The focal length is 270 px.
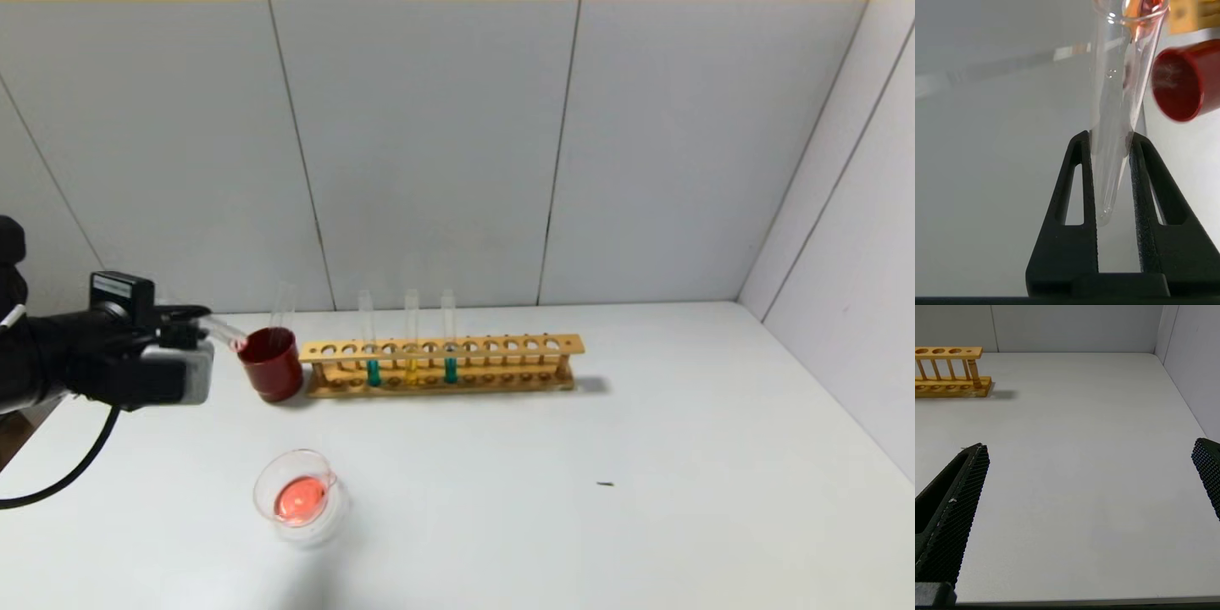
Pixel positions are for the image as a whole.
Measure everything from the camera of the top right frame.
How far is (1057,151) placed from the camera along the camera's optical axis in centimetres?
48.8

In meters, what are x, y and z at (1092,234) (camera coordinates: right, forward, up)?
(0.007, 0.079, -0.024)

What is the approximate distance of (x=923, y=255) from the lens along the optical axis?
18.05 inches

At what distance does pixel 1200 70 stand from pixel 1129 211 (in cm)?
41.0

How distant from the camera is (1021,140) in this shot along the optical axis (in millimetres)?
459

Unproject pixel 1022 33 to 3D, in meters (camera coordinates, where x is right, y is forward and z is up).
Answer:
(-0.065, 0.405, 0.175)

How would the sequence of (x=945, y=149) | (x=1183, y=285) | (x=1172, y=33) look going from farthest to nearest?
(x=945, y=149), (x=1172, y=33), (x=1183, y=285)

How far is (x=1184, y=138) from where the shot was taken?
1.416 ft

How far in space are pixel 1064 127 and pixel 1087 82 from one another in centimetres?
8.5

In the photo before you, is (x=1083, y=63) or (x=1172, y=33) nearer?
(x=1172, y=33)

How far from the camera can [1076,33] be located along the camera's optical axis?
0.43 m

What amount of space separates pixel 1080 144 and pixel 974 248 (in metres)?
0.43

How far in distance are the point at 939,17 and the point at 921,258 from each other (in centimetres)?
36.9

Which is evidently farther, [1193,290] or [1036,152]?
[1036,152]

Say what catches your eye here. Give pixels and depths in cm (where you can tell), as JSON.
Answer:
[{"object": "nearly empty tube", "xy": [1114, 97]}, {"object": "cup", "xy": [1200, 78], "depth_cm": 25.2}]

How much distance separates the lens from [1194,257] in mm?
68

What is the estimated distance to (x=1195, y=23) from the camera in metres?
0.24

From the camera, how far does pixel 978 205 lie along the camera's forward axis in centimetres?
46.8
